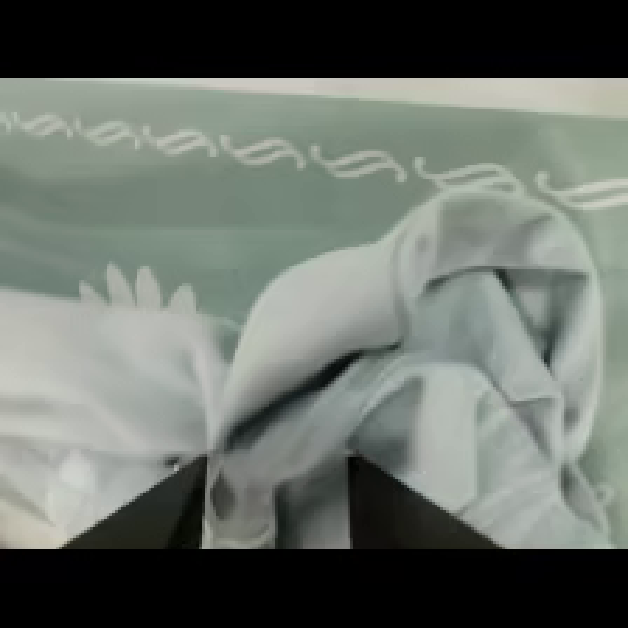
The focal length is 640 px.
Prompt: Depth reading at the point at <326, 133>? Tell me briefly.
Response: Depth: 20.2 cm.

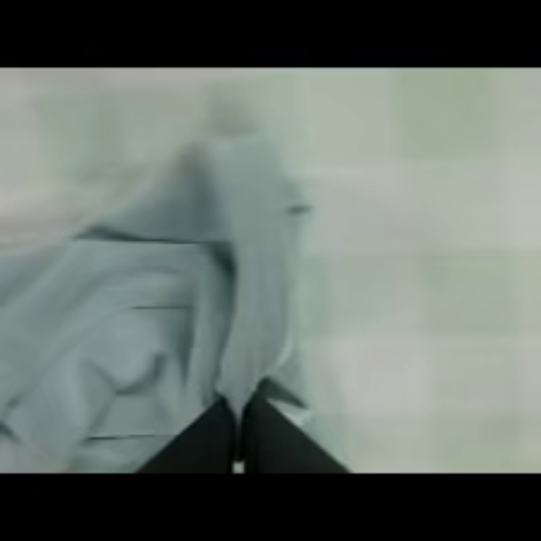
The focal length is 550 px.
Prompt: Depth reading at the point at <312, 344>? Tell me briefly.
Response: Depth: 26.3 cm.

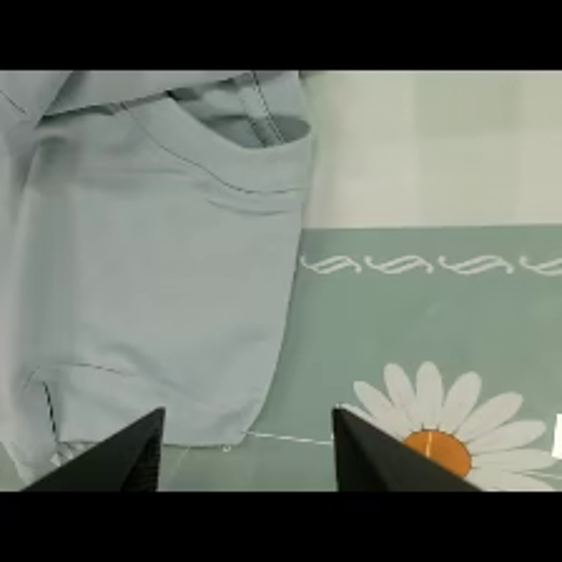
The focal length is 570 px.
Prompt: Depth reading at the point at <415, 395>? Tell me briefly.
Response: Depth: 31.5 cm.

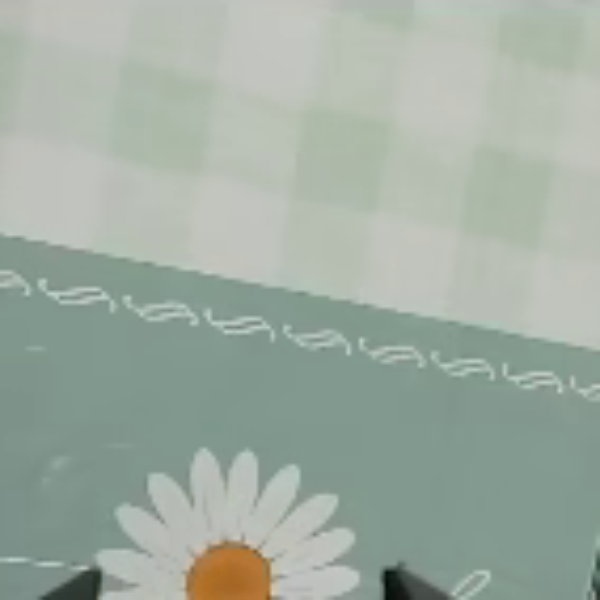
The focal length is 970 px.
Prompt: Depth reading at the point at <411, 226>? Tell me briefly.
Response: Depth: 45.0 cm.

